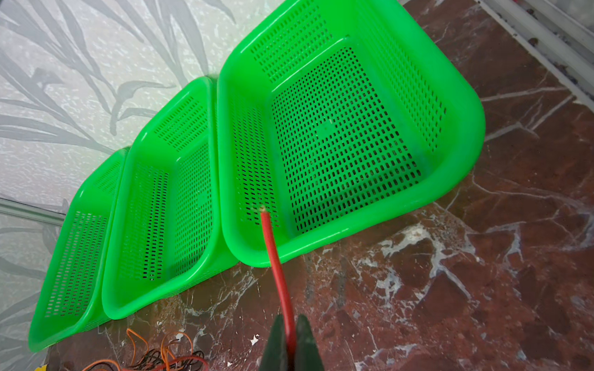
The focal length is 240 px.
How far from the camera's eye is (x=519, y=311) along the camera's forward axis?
20.3cm

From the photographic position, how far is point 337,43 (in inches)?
16.57

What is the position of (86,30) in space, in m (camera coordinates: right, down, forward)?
(-0.346, -0.238, 0.382)

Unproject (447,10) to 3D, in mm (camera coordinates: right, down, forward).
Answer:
(204, -223, 338)

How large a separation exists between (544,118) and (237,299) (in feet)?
1.333

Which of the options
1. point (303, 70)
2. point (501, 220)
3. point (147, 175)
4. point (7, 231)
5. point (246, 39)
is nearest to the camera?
point (501, 220)

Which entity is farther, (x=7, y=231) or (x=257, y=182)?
(x=7, y=231)

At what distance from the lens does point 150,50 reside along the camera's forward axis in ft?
1.390

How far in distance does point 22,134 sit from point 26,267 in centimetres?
40.8

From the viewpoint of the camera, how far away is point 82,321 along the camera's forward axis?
0.375 metres

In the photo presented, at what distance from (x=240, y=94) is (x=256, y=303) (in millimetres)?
323

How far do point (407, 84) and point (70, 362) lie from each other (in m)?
0.848

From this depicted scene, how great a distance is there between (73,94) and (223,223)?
0.455 m

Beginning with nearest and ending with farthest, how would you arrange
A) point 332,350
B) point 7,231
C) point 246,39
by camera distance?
point 332,350
point 246,39
point 7,231

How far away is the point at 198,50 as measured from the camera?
1.439 ft

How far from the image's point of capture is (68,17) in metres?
0.364

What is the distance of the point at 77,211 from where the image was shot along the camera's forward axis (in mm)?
617

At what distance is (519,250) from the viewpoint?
21.7 cm

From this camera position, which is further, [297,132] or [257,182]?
[297,132]

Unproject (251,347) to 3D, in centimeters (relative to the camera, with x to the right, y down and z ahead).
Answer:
(-6.0, 20.0, 31.1)

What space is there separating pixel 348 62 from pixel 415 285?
1.049 ft

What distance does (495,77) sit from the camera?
27.5cm

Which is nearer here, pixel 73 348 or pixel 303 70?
pixel 303 70
